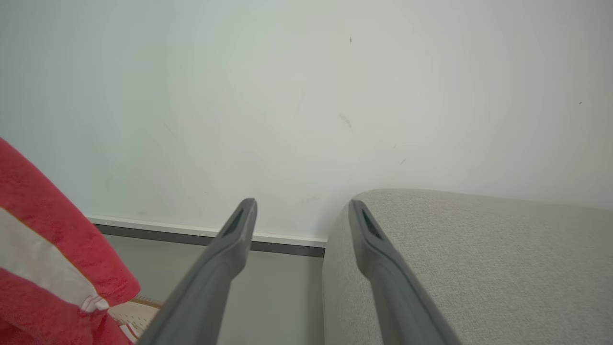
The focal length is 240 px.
how far between the surface at <199, 220> and the surface at <210, 319>
Tell me briefly.
Looks like 69.8 cm.

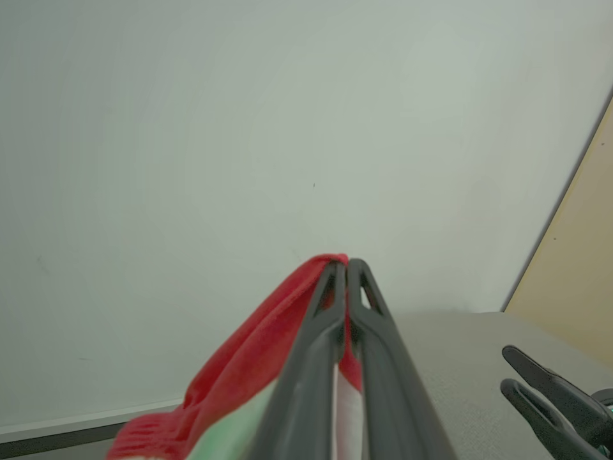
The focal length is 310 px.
how far between the surface at <126, 380> and the surface at <501, 102>
Tell me briefly.
Looks like 118.4 cm.

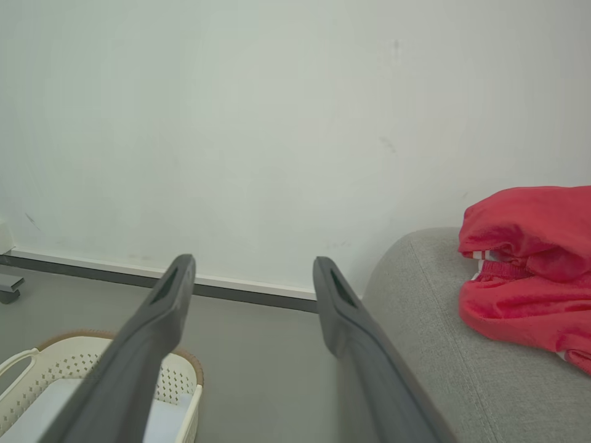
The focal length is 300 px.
how far between the surface at <58, 377> and the surface at <229, 223>
Tell me briefly.
Looks like 44.5 cm.

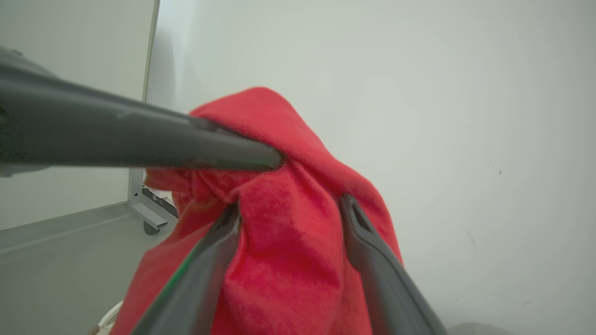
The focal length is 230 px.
how far between the surface at <129, 211> and the surface at <492, 80>
Tell me briefly.
Looks like 120.5 cm.

